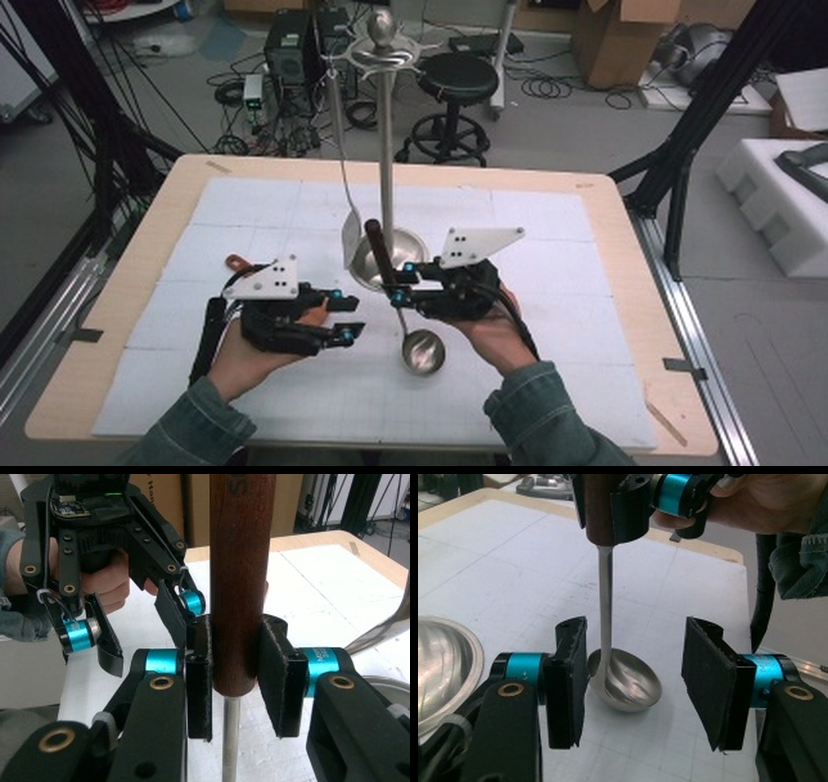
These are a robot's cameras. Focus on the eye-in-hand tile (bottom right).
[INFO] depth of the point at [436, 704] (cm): 22.5
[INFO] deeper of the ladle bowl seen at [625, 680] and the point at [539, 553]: point at [539, 553]
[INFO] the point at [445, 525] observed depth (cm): 45.2
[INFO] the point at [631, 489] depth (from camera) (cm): 10.3
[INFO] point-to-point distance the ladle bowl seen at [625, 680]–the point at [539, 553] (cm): 27.0
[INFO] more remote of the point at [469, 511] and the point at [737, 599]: point at [469, 511]
